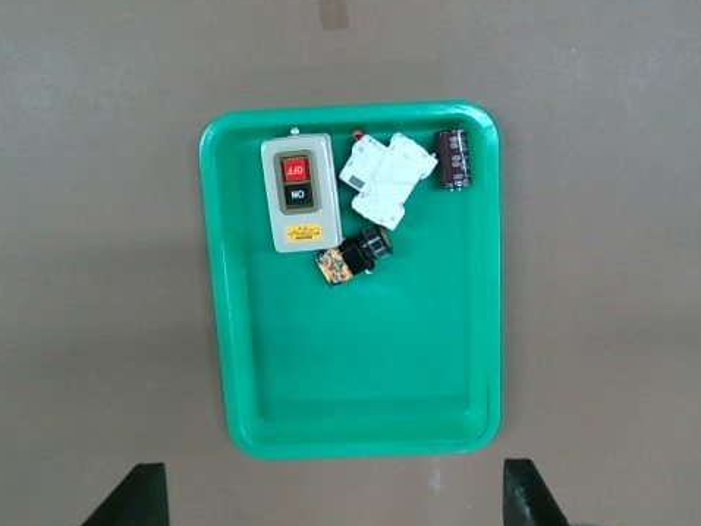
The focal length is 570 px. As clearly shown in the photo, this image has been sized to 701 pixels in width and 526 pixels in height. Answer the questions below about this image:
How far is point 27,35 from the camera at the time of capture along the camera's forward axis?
1.693 feet

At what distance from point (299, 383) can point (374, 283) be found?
0.128m

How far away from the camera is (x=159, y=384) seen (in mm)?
583

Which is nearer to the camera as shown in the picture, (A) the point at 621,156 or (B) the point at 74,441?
(A) the point at 621,156

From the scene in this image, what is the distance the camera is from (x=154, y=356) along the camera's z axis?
1.891 feet

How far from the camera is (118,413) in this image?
59.2 cm

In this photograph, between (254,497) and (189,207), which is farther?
(254,497)

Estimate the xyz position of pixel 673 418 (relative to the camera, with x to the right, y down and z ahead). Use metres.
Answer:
(0.330, 0.159, 0.564)

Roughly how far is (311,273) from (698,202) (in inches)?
14.61

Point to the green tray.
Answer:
(355, 384)

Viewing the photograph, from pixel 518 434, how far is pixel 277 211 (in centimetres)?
33.3

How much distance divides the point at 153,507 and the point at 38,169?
1.603 feet

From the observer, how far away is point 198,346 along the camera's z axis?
1.875ft

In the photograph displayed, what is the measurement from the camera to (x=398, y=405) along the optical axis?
573mm

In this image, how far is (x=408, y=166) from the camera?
48.8 cm

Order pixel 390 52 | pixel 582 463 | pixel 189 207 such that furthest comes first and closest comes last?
pixel 582 463
pixel 189 207
pixel 390 52

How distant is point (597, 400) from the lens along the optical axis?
0.563m

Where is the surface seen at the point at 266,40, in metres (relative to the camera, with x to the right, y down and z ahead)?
(-0.075, -0.198, 0.506)
